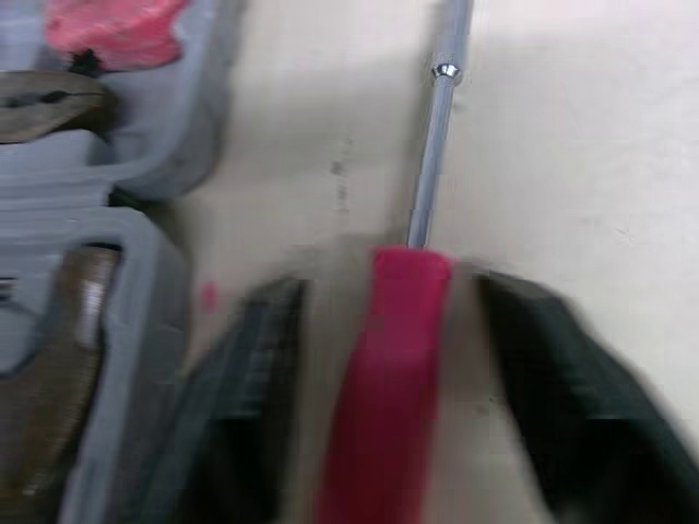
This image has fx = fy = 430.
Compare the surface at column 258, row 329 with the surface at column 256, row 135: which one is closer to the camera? surface at column 258, row 329
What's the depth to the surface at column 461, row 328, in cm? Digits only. 10.0
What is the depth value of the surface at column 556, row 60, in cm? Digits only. 12.5
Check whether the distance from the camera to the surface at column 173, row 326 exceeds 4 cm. Yes
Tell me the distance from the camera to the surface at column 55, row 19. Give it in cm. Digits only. 14.1
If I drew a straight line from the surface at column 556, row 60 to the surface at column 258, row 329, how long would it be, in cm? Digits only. 11.6
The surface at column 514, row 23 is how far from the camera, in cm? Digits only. 13.3
